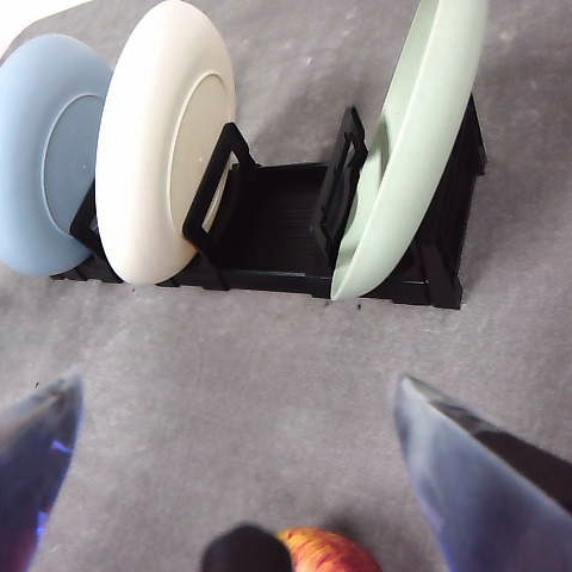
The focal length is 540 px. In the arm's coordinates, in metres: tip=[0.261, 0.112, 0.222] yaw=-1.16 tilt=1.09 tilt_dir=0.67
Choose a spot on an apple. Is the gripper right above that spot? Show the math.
Apple: at (330, 551)
Going straight down, the gripper lands at: (407, 558)
Offset right in the image: about -0.024 m
Offset up in the image: about -0.006 m
Image right, in the arm's axes = (cos(yaw), sin(yaw)) = (cos(-1.16), sin(-1.16)) = (0.399, -0.917)
Image up, in the arm's axes = (-sin(yaw), cos(yaw)) = (0.917, 0.399)
Move = offset right * image right + offset up * image up = -0.024 * (0.399, -0.917) + (-0.006) * (0.917, 0.399) = (-0.015, 0.020) m
Goal = tip + move = (0.261, 0.112) + (-0.015, 0.020) = (0.246, 0.132) m
Distance to move = sqrt((-0.015)^2 + 0.020^2) = 0.025 m
Lined up (within 0.02 m)? 0.025 >= 0.02, so no
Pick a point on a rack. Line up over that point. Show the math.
Rack: at (278, 227)
Going straight down, the gripper lands at: (407, 558)
Offset right in the image: about -0.055 m
Offset up in the image: about 0.247 m
Image right, in the arm's axes = (cos(yaw), sin(yaw)) = (cos(-1.16), sin(-1.16)) = (0.399, -0.917)
Image up, in the arm's axes = (-sin(yaw), cos(yaw)) = (0.917, 0.399)
Move = offset right * image right + offset up * image up = -0.055 * (0.399, -0.917) + 0.247 * (0.917, 0.399) = (0.205, 0.149) m
Goal = tip + move = (0.261, 0.112) + (0.205, 0.149) = (0.466, 0.261) m
Distance to move = sqrt(0.205^2 + 0.149^2) = 0.253 m
Lined up to begin with (within 0.02 m)? 0.253 >= 0.02, so no
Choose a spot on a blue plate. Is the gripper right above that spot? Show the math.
Blue plate: at (28, 155)
Going straight down, the gripper lands at: (407, 558)
Offset right in the image: about -0.197 m
Offset up in the image: about 0.253 m
Image right, in the arm's axes = (cos(yaw), sin(yaw)) = (cos(-1.16), sin(-1.16)) = (0.399, -0.917)
Image up, in the arm's axes = (-sin(yaw), cos(yaw)) = (0.917, 0.399)
Move = offset right * image right + offset up * image up = -0.197 * (0.399, -0.917) + 0.253 * (0.917, 0.399) = (0.153, 0.282) m
Goal = tip + move = (0.261, 0.112) + (0.153, 0.282) = (0.414, 0.394) m
Distance to move = sqrt(0.153^2 + 0.282^2) = 0.321 m
Lined up (within 0.02 m)? 0.321 >= 0.02, so no
